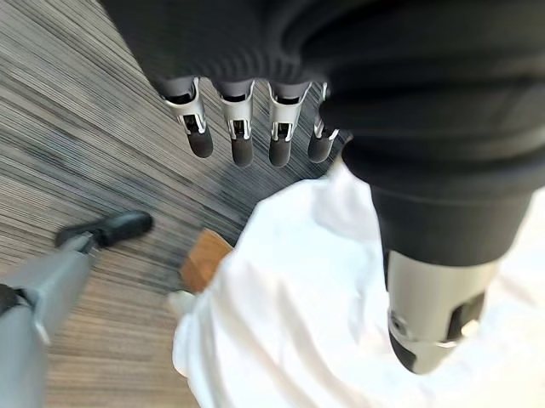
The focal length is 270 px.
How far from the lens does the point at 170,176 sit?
0.59 meters

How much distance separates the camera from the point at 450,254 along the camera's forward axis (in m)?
0.06

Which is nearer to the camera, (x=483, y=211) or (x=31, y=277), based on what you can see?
(x=483, y=211)

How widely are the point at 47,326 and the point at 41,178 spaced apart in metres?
0.34

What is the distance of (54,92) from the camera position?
0.46m

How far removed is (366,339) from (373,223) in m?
0.13

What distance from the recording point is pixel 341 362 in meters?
0.27

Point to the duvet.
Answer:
(289,323)

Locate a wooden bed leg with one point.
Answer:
[204, 259]

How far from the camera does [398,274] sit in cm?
7.3

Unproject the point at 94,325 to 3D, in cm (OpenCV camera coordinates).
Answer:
(-42.3, 24.8, 61.3)

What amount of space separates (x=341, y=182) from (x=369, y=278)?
0.14 m

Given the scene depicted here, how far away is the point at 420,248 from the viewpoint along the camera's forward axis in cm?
6.4

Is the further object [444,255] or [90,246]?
[90,246]

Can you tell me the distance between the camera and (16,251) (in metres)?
0.50

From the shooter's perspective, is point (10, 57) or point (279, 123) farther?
point (10, 57)

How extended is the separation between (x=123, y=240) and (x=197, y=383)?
1.132 ft

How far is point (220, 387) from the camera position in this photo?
1.053 ft

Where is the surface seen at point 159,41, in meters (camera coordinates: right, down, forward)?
(-0.030, -0.046, 0.068)
